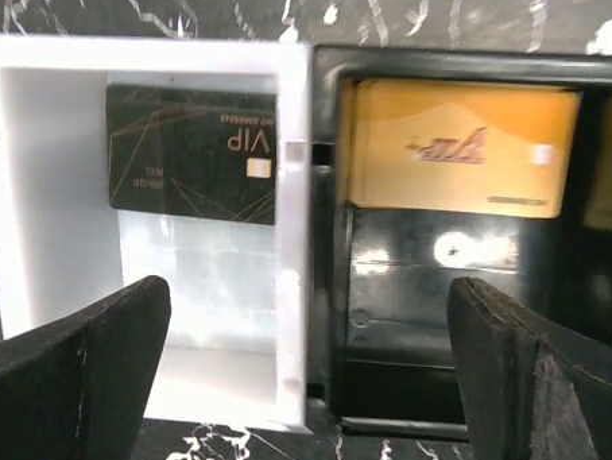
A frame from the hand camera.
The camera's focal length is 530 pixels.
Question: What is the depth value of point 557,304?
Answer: I'd say 24.5 cm.

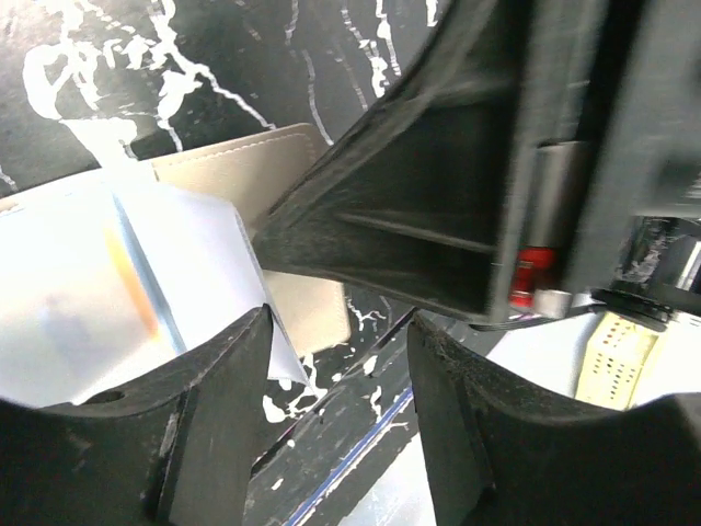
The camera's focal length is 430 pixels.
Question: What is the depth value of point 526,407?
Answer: I'd say 6.9 cm.

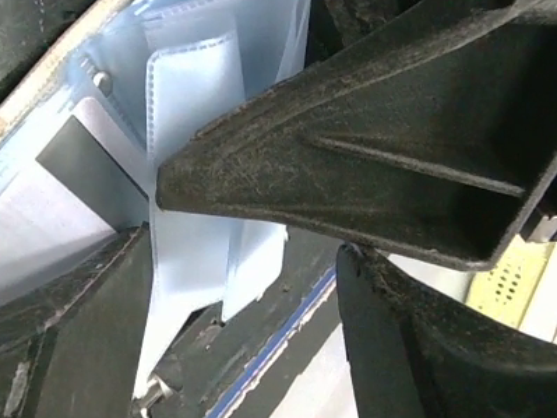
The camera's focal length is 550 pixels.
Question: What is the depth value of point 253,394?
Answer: I'd say 28.2 cm.

